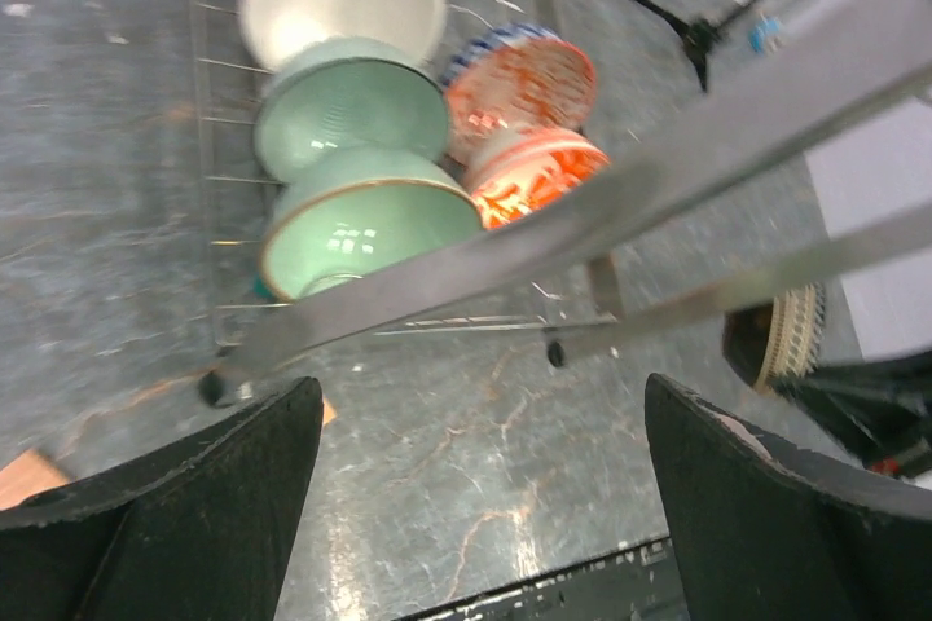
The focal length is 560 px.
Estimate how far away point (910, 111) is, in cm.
75.9
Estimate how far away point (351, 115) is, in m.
0.30
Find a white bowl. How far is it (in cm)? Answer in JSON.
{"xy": [286, 25], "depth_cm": 32.5}
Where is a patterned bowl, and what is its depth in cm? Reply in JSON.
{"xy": [518, 78], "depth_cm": 37.3}
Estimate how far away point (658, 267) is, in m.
0.58
